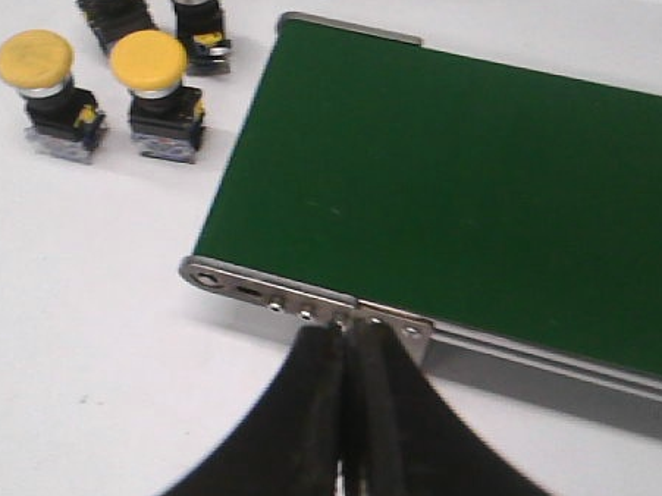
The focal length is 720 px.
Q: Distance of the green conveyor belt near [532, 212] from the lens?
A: About 33.2 centimetres
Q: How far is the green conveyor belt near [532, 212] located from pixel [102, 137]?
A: About 25.4 centimetres
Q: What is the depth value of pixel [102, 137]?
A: About 42.9 centimetres
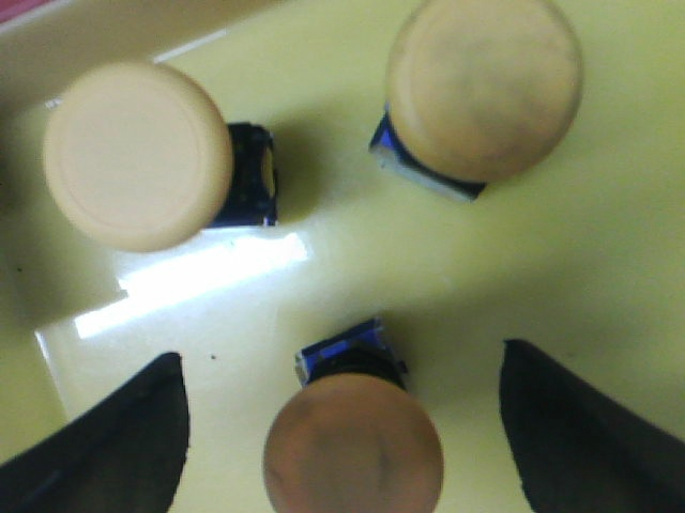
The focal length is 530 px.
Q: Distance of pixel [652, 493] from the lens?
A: About 6.4 centimetres
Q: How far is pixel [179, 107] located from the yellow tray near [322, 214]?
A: About 8.3 centimetres
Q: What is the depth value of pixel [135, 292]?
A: About 18.9 centimetres
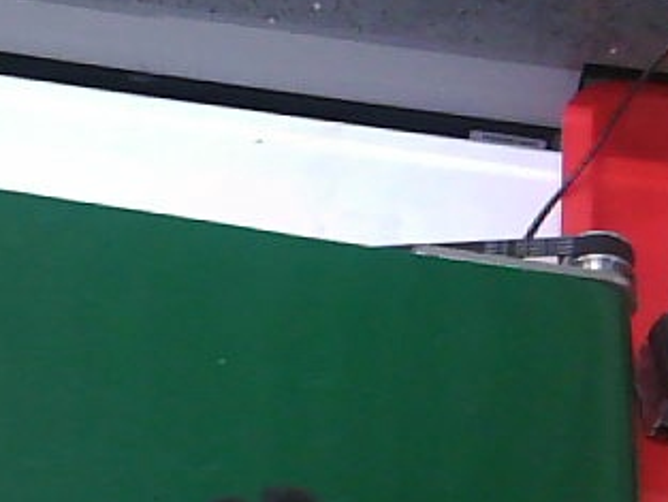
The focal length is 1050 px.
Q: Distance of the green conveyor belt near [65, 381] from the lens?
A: About 33.4 centimetres
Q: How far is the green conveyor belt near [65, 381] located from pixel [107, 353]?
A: About 1.7 centimetres
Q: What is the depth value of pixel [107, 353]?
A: About 34.3 centimetres
